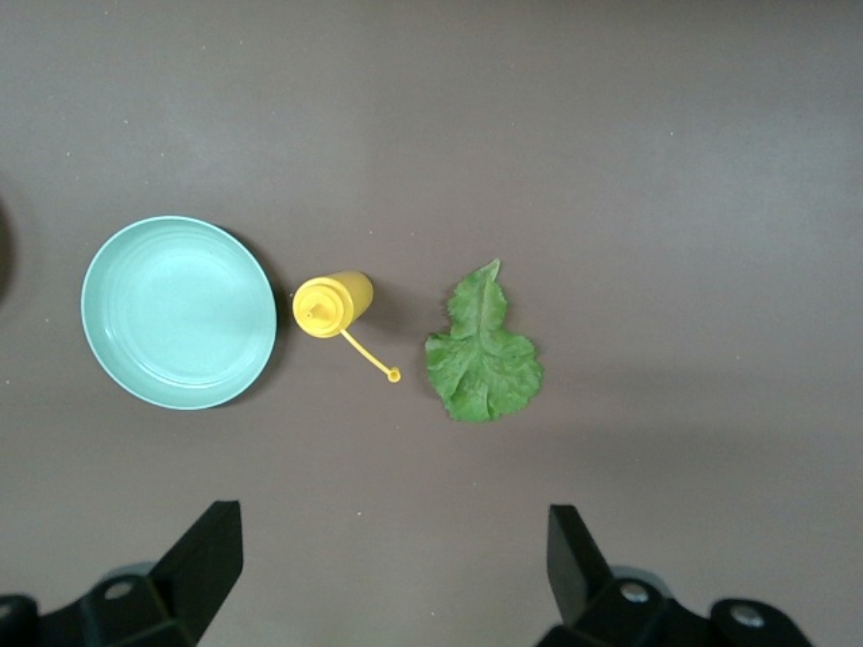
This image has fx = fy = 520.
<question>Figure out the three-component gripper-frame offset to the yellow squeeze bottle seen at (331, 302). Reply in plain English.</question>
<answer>Travel 6.5 centimeters to the left, 5.0 centimeters up and 23.9 centimeters forward.</answer>
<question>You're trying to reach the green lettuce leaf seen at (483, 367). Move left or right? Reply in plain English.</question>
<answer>Right, judging by the image.</answer>
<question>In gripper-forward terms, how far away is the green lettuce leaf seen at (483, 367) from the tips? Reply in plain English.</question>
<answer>38.3 centimeters in the pointing direction.</answer>
